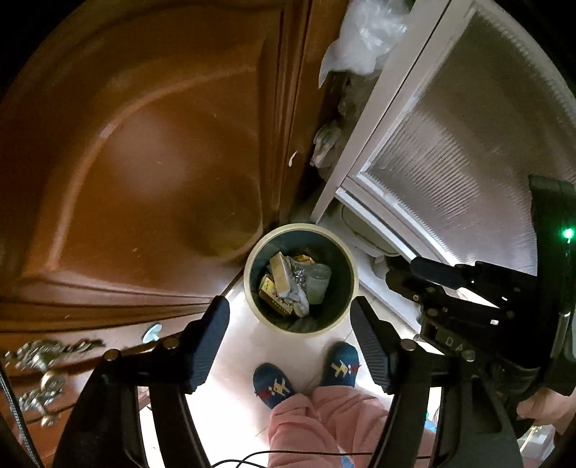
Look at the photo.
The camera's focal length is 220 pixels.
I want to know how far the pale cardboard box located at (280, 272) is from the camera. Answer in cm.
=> 55.0
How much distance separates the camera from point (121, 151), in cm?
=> 7.0
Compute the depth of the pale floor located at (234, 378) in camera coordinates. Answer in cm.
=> 58.2
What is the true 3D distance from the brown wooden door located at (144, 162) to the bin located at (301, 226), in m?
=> 0.392
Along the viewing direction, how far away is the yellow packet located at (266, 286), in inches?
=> 21.5
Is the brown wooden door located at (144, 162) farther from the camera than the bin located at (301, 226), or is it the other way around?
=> bin
